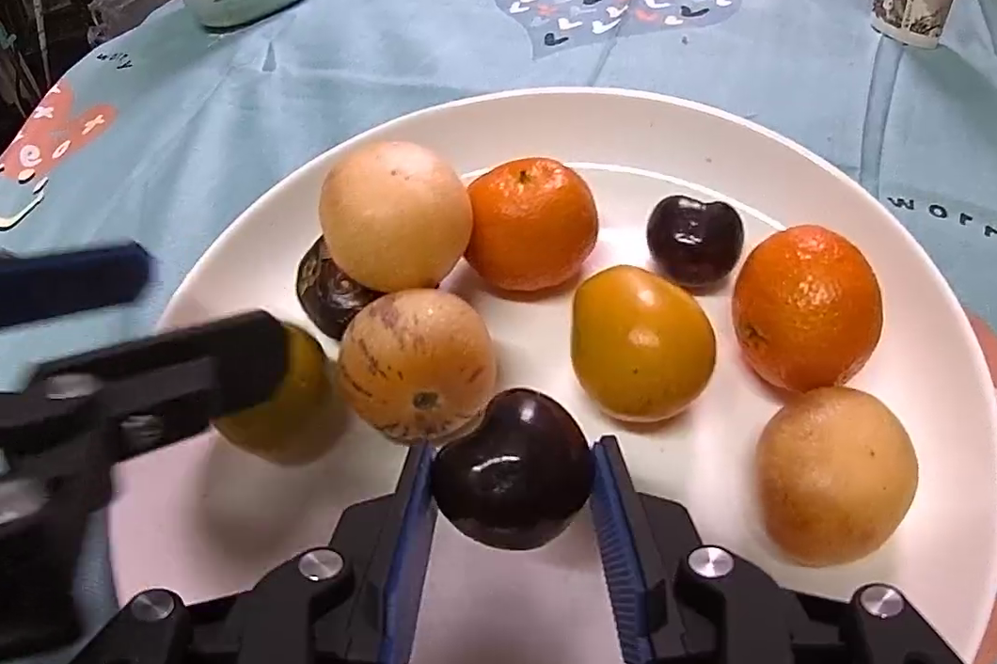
What width must the gripper clear to close on the small dark plum seen at (512,482)?
A: 5.2 cm
B: 8.7 cm
C: 3.2 cm
C
What's the depth of the small dark plum seen at (512,482) in this frame?
A: 5.2 cm
B: 21.0 cm
C: 10.5 cm
D: 42.2 cm
C
